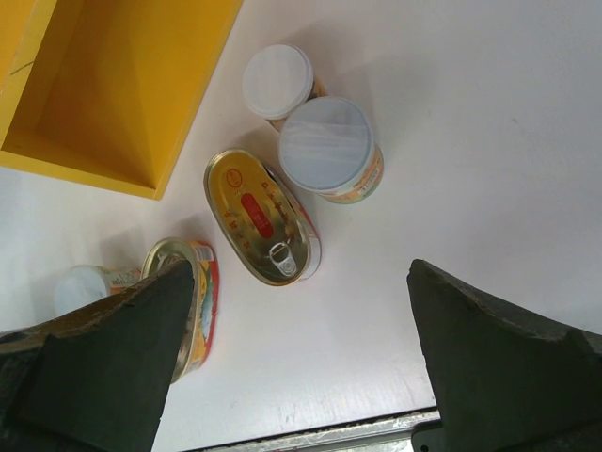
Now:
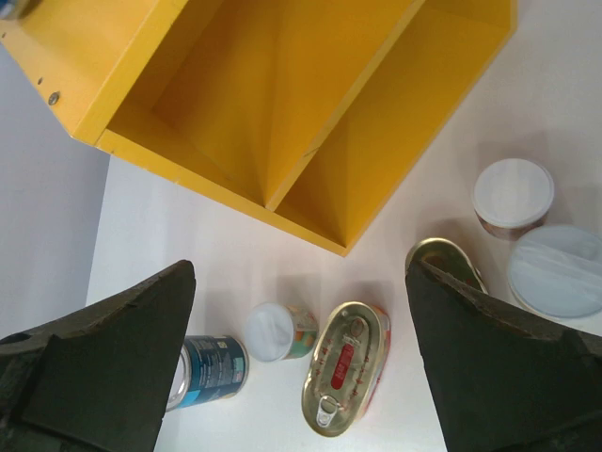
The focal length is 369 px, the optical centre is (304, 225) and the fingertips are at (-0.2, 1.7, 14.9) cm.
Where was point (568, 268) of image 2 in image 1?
[327, 138]
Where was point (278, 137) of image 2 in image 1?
out of view
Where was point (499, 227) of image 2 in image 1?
[276, 120]
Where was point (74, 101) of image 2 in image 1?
out of view
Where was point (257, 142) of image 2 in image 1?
out of view
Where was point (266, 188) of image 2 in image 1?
out of view
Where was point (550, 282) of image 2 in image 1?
[315, 157]
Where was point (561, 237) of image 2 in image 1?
[319, 110]
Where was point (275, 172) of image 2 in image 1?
out of view
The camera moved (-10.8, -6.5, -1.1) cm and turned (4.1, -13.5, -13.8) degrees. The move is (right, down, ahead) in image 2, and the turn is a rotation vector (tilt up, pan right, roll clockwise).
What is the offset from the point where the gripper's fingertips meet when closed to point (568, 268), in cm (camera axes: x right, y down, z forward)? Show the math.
Same point in image 1: (327, 138)
Lens distortion: small
With the camera's turn undone = (327, 138) rotated by (-4.1, 13.5, 13.8) degrees = (434, 181)
Disparity in x = 434 - 568 = -134 px
Pixels from centre = 434 - 304 = 130 px
Depth = (focal length · move right - pixels from centre · move ahead) / disparity = (369 · (-10.8) - 130 · (-1.1)) / (-134) = (-3985.2 - (-143)) / (-134) = -3842.2 / (-134) = 28.7 cm
Right of the camera ≈ 20.9 cm
Down from the camera ≈ 3.4 cm
Offset = (right, down, depth) - fingertips = (20.9, 3.4, 28.7) - (-0.2, 1.7, 14.9) = (21.1, 1.7, 13.8) cm
Between the fingers? no
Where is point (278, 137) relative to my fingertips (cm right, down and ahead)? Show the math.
Same point in image 1: out of view, so can't triangulate
Depth ≈ 32.6 cm
Right of the camera = (x - centre x) · depth / focal length = (278 - 304) · 32.6 / 369 = -2.3 cm
Down from the camera = (y - centre y) · depth / focal length = (137 - 225) · 32.6 / 369 = -7.8 cm
Offset = (right, down, depth) - fingertips = (-2.3, -7.8, 32.6) - (-0.2, 1.7, 14.9) = (-2.1, -9.5, 17.7) cm
Between the fingers? no
